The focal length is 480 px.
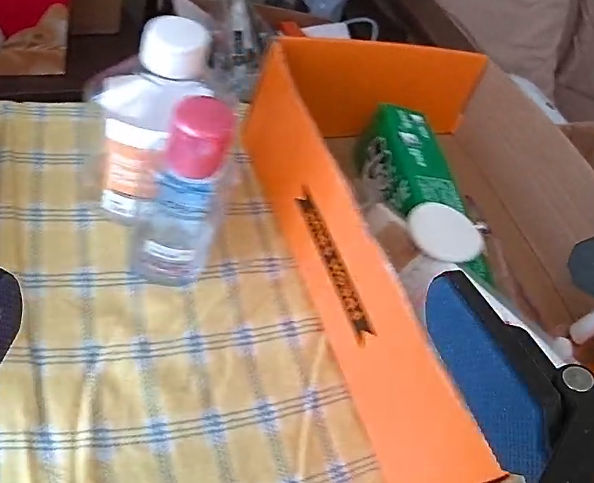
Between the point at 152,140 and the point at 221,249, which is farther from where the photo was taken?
the point at 221,249

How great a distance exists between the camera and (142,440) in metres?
0.23

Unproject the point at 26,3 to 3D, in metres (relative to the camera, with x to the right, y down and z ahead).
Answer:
(-0.330, -0.282, 0.474)

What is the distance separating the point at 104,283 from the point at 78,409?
7.9 centimetres

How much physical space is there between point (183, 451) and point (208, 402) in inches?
1.24

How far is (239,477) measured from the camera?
23.4cm

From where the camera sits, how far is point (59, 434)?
0.21m

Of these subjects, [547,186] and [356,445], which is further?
[547,186]

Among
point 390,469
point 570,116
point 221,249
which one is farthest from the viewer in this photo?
point 570,116

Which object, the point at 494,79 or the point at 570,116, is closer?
the point at 494,79

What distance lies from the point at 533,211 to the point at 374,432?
0.27 meters

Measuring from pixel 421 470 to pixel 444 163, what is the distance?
8.59 inches

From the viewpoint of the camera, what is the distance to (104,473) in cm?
20.9

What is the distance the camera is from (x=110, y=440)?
22.0 cm

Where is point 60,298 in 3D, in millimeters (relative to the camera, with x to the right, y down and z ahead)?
(-130, 37, 251)

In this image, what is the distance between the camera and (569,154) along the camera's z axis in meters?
0.38

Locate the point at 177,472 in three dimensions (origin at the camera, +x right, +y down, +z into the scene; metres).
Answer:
(-0.055, 0.121, 0.224)

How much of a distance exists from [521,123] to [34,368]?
0.43 metres

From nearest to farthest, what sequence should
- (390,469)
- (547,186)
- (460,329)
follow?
(460,329), (390,469), (547,186)

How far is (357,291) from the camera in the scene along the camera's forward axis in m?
0.26

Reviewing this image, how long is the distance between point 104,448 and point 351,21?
2.874 ft

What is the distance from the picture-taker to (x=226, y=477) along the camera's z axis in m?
0.23

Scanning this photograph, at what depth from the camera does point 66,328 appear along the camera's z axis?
0.799ft
